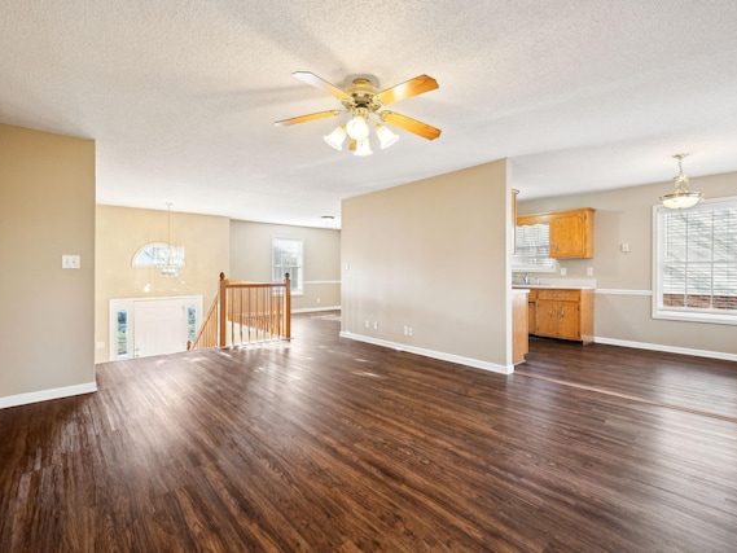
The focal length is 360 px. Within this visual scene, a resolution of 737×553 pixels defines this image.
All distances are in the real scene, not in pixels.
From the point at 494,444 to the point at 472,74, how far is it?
2.51m

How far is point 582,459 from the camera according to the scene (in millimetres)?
2309

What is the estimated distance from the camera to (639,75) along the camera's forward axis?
2397mm

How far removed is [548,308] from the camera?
605 cm

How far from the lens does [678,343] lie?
517 cm

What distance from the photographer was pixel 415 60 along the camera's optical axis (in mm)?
2241

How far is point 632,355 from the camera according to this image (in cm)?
505

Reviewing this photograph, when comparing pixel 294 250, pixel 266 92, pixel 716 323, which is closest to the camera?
pixel 266 92

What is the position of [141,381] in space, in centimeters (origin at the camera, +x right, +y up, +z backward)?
(-246, -114, -398)

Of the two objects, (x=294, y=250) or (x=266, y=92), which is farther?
(x=294, y=250)

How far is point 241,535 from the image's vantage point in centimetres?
167

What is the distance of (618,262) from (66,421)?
710 cm

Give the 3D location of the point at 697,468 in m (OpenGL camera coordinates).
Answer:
(2.01, -1.17, -2.19)

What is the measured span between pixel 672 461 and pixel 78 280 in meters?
5.07

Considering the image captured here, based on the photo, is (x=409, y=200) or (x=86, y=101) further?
(x=409, y=200)

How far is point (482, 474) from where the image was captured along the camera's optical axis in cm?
214

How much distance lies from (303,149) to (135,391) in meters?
3.01

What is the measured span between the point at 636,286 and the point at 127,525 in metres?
6.57

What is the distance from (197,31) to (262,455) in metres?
2.55

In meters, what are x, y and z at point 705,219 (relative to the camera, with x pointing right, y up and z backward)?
(4.70, 0.79, -5.02)

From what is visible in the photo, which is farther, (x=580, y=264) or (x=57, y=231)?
(x=580, y=264)

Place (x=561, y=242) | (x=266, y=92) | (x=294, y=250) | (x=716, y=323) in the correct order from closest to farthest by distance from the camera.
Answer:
(x=266, y=92) < (x=716, y=323) < (x=561, y=242) < (x=294, y=250)

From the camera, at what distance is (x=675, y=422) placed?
285cm
